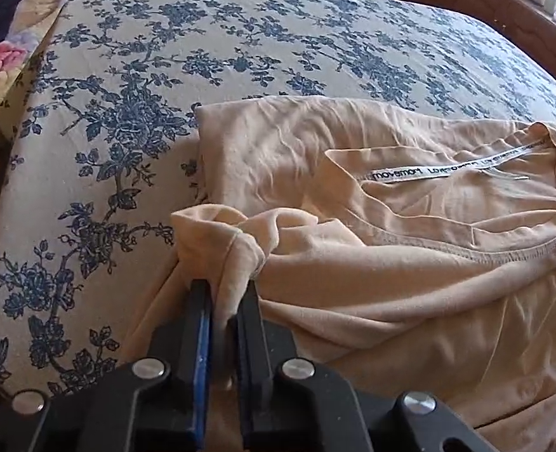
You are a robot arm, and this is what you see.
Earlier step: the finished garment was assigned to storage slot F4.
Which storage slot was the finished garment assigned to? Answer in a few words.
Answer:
Slot F4
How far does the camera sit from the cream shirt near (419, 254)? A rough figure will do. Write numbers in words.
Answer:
seventeen centimetres
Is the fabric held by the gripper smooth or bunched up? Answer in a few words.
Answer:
Bunched up
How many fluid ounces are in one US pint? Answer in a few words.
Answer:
16 fluid ounces
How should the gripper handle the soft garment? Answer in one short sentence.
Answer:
Hold it firmly but lift it slowly so that it doesn't snag or stretch.
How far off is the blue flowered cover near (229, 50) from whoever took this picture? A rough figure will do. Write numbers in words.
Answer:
thirty-one centimetres
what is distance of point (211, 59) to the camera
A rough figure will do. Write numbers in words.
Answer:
twenty-nine centimetres
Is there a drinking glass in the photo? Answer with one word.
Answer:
No
